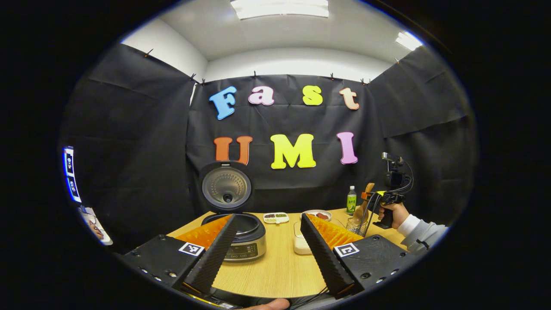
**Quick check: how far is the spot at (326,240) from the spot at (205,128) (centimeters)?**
approximately 115.4 centimeters

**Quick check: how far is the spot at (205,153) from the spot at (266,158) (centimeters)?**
approximately 48.8 centimeters

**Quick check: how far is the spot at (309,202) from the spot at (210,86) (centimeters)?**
approximately 144.3 centimeters

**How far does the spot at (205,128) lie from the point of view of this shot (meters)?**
approximately 1.003 meters

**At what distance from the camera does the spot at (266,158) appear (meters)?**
approximately 0.985 meters

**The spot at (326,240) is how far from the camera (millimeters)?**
approximately 87 millimeters

